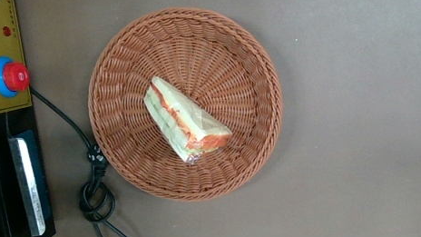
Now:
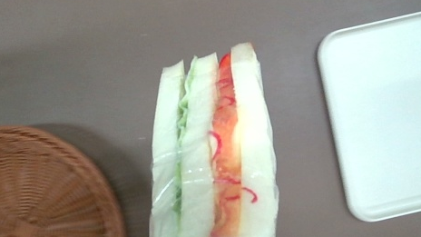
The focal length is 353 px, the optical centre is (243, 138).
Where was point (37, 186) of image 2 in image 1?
[203, 69]
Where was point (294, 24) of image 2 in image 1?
out of view
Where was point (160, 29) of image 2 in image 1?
out of view
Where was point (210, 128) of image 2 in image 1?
out of view
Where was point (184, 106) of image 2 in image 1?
out of view
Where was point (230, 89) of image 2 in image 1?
out of view
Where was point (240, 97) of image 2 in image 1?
out of view
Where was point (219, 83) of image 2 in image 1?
out of view
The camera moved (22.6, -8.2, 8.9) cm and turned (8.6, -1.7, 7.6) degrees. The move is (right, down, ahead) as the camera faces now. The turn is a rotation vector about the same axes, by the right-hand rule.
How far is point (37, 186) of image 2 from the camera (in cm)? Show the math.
In image 1: (203, 69)
Lens distortion: small
Without the rotation = (203, 69) rotated by (-8.6, 1.7, -7.6) degrees = (209, 128)
Disparity in x = 209 - 37 = 172 px
Pixels from centre = 209 - 243 = -34 px
Depth = (focal length × move right - pixels from centre × move ahead) / disparity = (353 × 22.6 - (-34) × 8.9) / 172 = (7977.8 - (-302.6)) / 172 = 8280.4 / 172 = 48.1 cm
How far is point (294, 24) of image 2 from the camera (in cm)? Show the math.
In image 1: out of view, so can't triangulate
Estimated depth ≈ 47.5 cm
